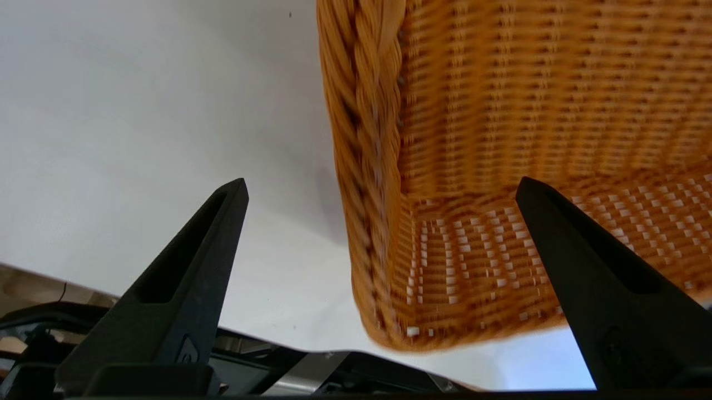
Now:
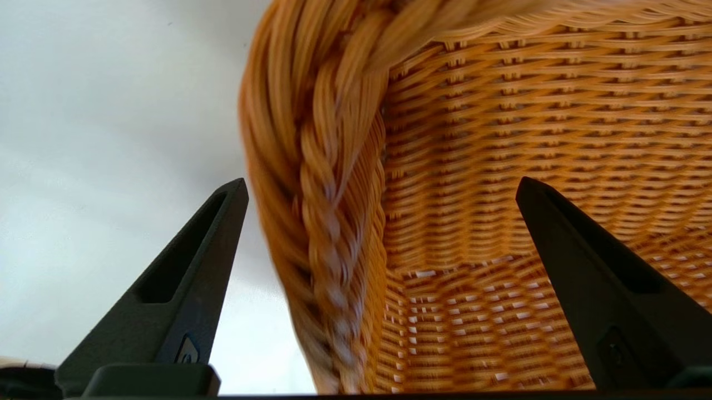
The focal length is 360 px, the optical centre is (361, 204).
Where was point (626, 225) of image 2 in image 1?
[611, 163]
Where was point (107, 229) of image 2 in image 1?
[157, 156]
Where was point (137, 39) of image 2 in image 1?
out of view
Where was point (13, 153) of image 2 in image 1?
[87, 80]
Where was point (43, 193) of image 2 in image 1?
[106, 119]
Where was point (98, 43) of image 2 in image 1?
out of view
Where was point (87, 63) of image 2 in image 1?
out of view
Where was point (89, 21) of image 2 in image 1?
out of view
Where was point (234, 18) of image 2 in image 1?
out of view
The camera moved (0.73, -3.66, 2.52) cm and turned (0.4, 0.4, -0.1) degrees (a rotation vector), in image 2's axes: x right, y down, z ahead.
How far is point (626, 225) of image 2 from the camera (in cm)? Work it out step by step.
In image 1: (611, 163)
Lens distortion: small
Without the rotation = (611, 163) rotated by (-0.4, -0.4, 0.1) degrees = (607, 166)
Disparity in y = 166 - 225 = -59 px
Pixels from centre = 166 - 204 = -38 px
Depth = (focal length * move down - pixels from centre * move ahead) / disparity = (360 * (-3.66) - (-38) * 2.52) / (-59) = (-1317.6 - (-95.76)) / (-59) = -1221.84 / (-59) = 20.7 cm
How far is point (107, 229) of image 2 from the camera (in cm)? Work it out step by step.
In image 1: (157, 156)
Lens distortion: small
Without the rotation = (157, 156) rotated by (-0.4, -0.4, 0.1) degrees = (154, 158)
Disparity in y = 158 - 229 = -71 px
Pixels from centre = 158 - 204 = -46 px
Depth = (focal length * move down - pixels from centre * move ahead) / disparity = (360 * (-3.66) - (-46) * 2.52) / (-71) = (-1317.6 - (-115.92)) / (-71) = -1201.68 / (-71) = 16.9 cm
